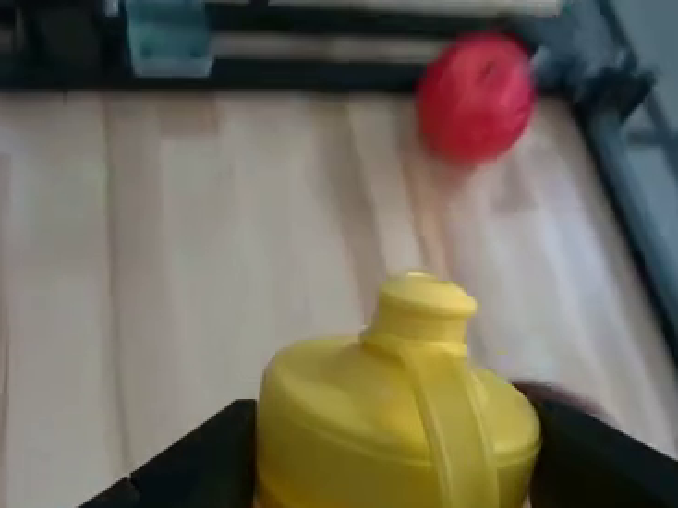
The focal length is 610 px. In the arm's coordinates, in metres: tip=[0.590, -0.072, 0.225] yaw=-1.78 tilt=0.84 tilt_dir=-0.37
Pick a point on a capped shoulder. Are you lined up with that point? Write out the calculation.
Capped shoulder: pixel (420, 316)
Going straight down, the gripper lands at: (405, 432)
Offset right in the image ≈ -0.002 m
Offset up in the image ≈ 0.012 m
Image right, in the arm's axes = (cos(yaw), sin(yaw)) = (cos(-1.78), sin(-1.78)) = (-0.208, -0.978)
Image up, in the arm's axes = (-sin(yaw), cos(yaw)) = (0.978, -0.208)
Move = offset right * image right + offset up * image up = -0.002 * (-0.208, -0.978) + 0.012 * (0.978, -0.208) = (0.012, -0.001) m
Goal = tip + move = (0.590, -0.072) + (0.012, -0.001) = (0.602, -0.073) m
Length of the move = sqrt(0.012^2 + (-0.001)^2) = 0.012 m
Lined up (within 0.02 m)? 0.012 < 0.02, so yes
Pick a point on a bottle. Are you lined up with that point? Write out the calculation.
Bottle: pixel (396, 446)
Going straight down, the gripper lands at: (405, 432)
Offset right in the image ≈ -0.007 m
Offset up in the image ≈ -0.009 m
Image right, in the arm's axes = (cos(yaw), sin(yaw)) = (cos(-1.78), sin(-1.78)) = (-0.208, -0.978)
Image up, in the arm's axes = (-sin(yaw), cos(yaw)) = (0.978, -0.208)
Move = offset right * image right + offset up * image up = -0.007 * (-0.208, -0.978) + (-0.009) * (0.978, -0.208) = (-0.007, 0.009) m
Goal = tip + move = (0.590, -0.072) + (-0.007, 0.009) = (0.583, -0.063) m
Length of the move = sqrt((-0.007)^2 + 0.009^2) = 0.011 m
Lined up (within 0.02 m)? 0.011 < 0.02, so yes
